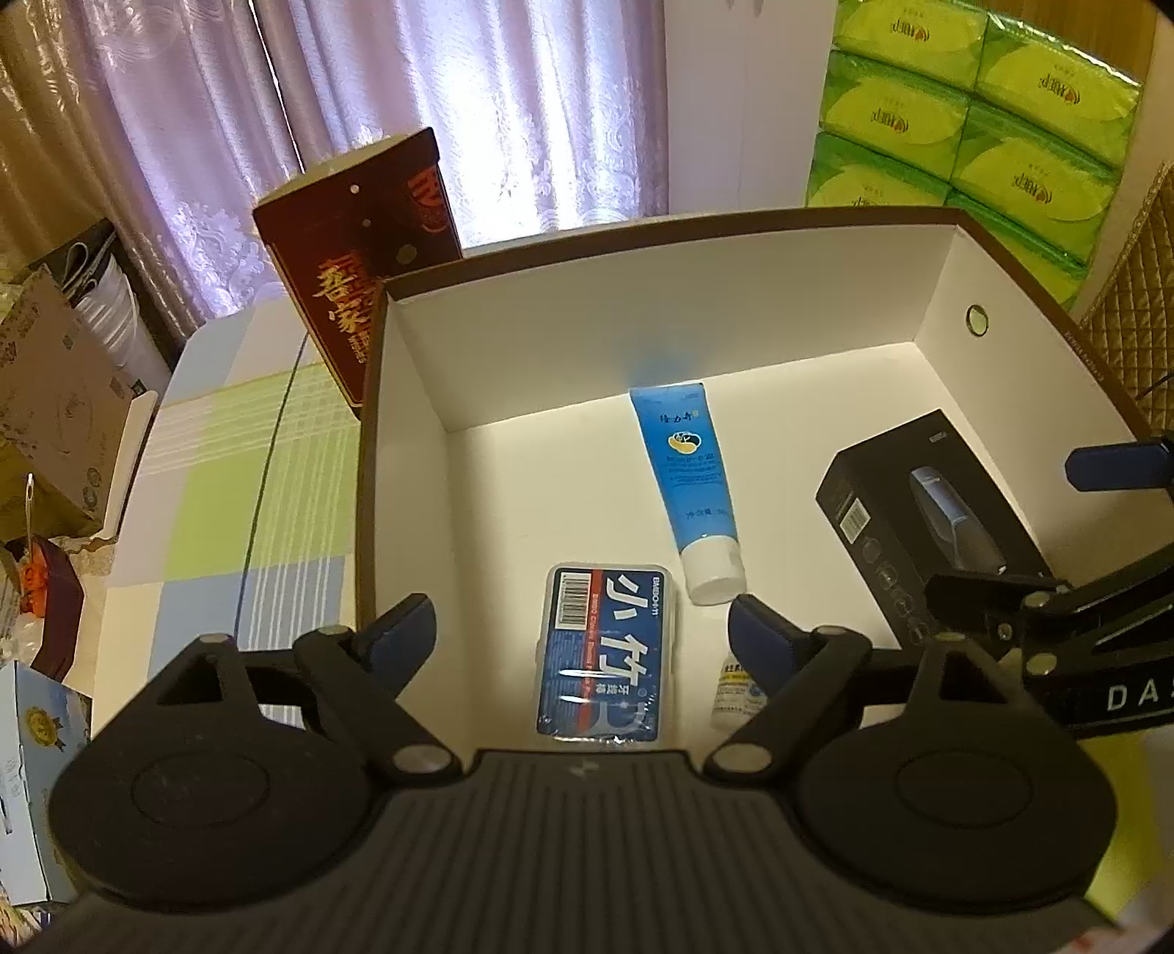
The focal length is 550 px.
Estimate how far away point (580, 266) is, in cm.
25.2
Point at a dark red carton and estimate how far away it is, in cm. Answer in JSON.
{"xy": [352, 271], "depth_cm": 25.7}
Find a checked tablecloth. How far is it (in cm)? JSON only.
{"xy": [219, 478], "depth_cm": 33.0}
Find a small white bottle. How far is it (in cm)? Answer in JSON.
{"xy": [734, 686], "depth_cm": 23.1}
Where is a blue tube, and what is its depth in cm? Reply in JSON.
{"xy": [686, 470], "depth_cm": 28.8}
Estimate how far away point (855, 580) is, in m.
0.255
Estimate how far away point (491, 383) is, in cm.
30.3
